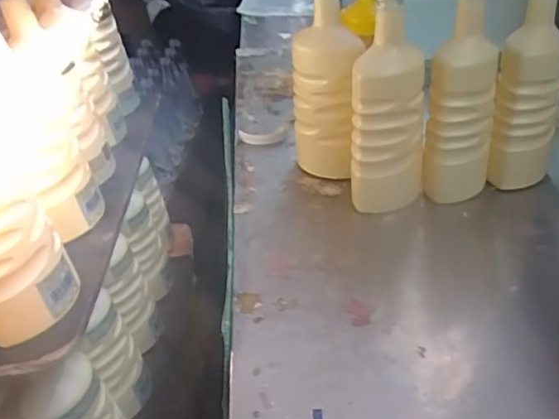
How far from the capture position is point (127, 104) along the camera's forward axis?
2.978 ft

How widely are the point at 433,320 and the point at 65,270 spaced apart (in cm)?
35.1

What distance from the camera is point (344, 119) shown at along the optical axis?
0.704m

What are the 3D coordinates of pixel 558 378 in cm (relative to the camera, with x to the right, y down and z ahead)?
(23.4, 14.2, 44.6)

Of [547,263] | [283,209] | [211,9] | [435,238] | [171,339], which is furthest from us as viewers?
[211,9]

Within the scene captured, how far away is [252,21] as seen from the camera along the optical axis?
1247mm

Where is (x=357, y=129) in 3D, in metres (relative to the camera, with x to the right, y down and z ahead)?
(0.087, -0.088, 0.630)

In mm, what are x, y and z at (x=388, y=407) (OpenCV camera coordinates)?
(88, 161, 441)

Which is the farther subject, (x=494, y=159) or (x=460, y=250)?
(x=494, y=159)

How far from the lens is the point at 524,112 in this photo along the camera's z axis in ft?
2.125

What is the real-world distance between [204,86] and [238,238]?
3.398 ft

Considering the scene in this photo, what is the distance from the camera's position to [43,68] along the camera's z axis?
631 mm

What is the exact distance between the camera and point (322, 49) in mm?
655

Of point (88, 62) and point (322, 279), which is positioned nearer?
point (322, 279)

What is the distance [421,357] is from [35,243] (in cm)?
34.7

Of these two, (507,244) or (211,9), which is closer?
(507,244)

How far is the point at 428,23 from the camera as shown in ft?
3.470

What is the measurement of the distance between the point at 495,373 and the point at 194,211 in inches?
38.26

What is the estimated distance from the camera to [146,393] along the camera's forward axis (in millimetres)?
785

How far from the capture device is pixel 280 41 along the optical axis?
119.3 centimetres

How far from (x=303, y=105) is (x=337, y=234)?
173mm

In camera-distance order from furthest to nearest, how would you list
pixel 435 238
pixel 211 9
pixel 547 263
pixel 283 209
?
pixel 211 9 → pixel 283 209 → pixel 435 238 → pixel 547 263

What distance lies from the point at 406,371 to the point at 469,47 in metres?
0.348
